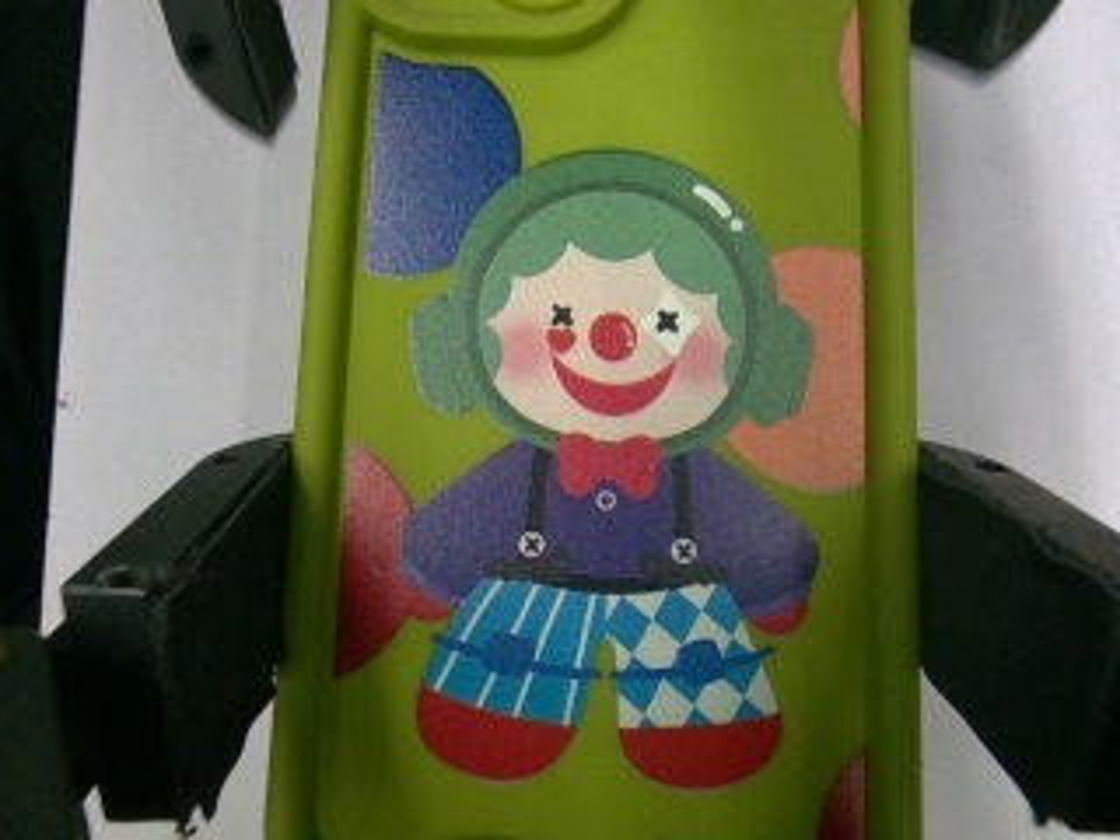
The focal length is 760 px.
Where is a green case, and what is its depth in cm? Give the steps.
Location: (603, 656)
Edge pixels: (299, 420), (911, 420)
Span in the image = 911 - 299 = 612 px
Real span ~ 6.6 cm
Distance = focal length * real span / span in the image = 760 * 6.6 / 612 = 8.2 cm
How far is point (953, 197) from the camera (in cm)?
19.3
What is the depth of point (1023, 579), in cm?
6.8
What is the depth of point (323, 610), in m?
0.083
